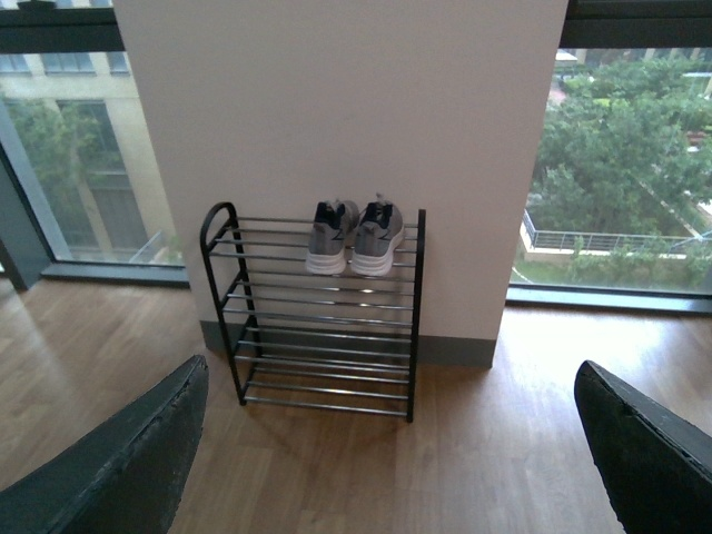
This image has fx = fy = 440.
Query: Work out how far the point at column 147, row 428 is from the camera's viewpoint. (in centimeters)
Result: Approximately 7.6 centimeters.
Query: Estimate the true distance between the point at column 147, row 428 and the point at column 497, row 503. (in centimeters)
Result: Around 101.0 centimeters, point to point.
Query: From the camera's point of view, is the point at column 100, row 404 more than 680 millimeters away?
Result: yes
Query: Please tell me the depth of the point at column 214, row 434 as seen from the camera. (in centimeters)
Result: 104.8 centimeters.
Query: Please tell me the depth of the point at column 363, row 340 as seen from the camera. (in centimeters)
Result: Looks like 122.4 centimeters.
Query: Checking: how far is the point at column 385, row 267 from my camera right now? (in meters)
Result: Approximately 0.979 meters.
